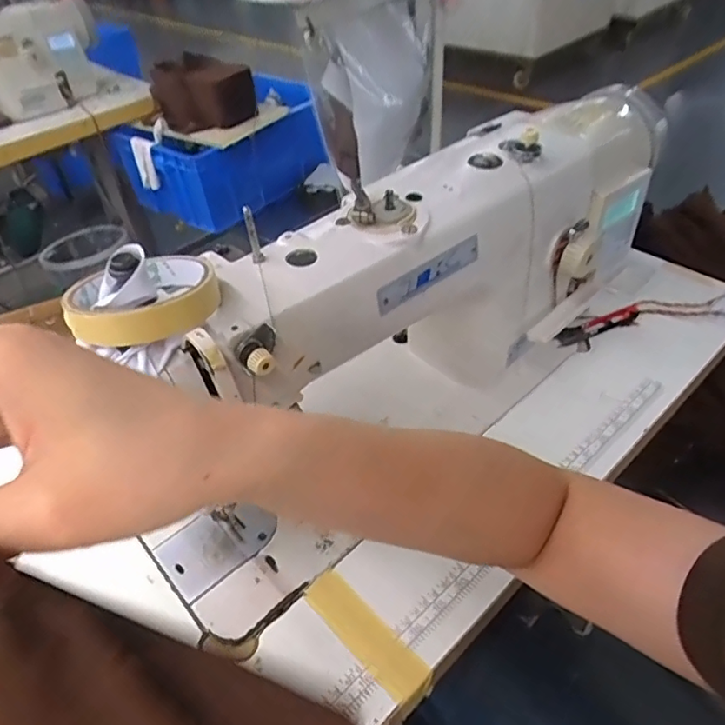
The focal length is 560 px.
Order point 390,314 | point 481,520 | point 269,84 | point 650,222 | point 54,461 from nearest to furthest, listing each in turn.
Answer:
point 54,461, point 481,520, point 390,314, point 650,222, point 269,84

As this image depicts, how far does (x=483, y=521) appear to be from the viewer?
0.934ft

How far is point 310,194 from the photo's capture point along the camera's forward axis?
5.108 feet

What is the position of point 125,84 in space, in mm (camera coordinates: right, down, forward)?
(-675, -791, 1605)

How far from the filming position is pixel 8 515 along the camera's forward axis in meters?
0.145

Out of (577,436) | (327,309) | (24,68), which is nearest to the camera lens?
(327,309)

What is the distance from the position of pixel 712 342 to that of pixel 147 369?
1.981 ft

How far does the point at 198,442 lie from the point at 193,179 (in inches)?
52.93

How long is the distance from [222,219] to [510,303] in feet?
3.706

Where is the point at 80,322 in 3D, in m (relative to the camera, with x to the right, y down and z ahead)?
(-0.151, -0.022, 0.302)

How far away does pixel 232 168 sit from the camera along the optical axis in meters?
1.408

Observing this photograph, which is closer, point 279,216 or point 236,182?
point 236,182

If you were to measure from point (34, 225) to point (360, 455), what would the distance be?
1587 mm

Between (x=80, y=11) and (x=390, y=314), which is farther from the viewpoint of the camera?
(x=80, y=11)

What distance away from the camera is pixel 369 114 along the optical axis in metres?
0.682

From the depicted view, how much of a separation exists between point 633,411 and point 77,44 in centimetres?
164.6

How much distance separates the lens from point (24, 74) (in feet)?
4.724

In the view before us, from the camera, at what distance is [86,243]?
2028mm

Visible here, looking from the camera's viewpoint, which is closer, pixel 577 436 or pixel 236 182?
pixel 577 436

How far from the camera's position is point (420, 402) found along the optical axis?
588 mm

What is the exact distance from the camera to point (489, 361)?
590 millimetres

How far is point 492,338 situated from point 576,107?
23.2 centimetres

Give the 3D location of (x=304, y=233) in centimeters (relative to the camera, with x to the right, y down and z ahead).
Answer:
(-4.2, -9.3, 40.6)
